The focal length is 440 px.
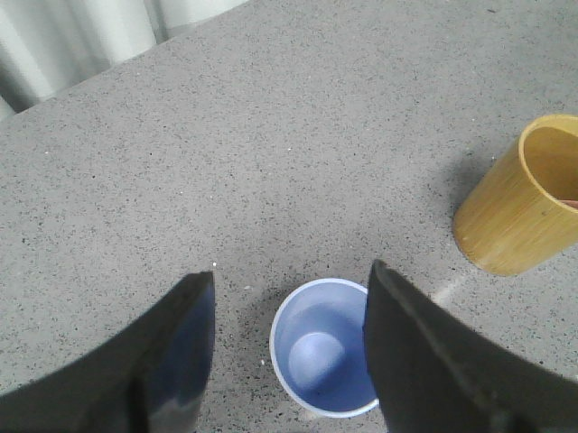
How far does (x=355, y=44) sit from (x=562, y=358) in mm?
374

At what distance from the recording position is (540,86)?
0.497m

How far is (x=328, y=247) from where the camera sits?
402 mm

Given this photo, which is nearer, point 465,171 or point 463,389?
point 463,389

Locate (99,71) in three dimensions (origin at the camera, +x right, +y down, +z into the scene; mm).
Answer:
(-216, -142, 507)

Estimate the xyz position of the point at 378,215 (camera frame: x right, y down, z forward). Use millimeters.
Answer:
(84, 18, 418)

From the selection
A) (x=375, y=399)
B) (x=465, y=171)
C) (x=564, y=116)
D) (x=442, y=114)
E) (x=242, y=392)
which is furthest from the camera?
(x=442, y=114)

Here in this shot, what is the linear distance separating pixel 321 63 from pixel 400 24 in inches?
4.58

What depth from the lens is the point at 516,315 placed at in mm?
379

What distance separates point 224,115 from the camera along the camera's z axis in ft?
1.523

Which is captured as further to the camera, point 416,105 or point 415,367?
point 416,105

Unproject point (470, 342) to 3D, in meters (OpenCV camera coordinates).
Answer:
(0.032, 0.026, 0.079)

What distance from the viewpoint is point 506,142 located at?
460 millimetres

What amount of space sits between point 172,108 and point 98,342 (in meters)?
0.237

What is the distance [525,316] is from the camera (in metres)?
0.379

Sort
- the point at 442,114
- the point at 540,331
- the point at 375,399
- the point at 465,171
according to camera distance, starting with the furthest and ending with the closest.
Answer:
the point at 442,114
the point at 465,171
the point at 540,331
the point at 375,399

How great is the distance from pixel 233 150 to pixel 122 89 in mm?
141

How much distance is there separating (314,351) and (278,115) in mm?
240

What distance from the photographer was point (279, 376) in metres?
0.252

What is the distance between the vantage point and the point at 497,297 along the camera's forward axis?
0.386 meters

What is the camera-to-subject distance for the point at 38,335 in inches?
14.15

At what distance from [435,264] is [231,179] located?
0.205 meters

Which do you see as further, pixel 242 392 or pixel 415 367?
pixel 242 392
